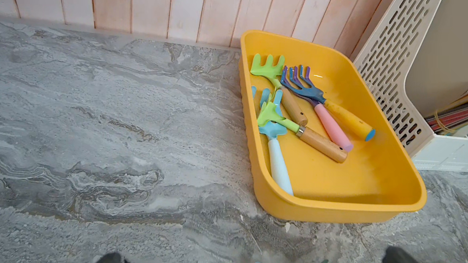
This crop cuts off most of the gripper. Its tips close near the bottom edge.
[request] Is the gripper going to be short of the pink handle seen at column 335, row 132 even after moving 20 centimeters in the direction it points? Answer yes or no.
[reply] yes
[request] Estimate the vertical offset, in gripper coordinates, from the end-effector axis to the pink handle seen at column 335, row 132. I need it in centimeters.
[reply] down: 15.3 centimeters
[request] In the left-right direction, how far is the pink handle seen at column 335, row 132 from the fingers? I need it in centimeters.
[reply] right: 14.1 centimeters
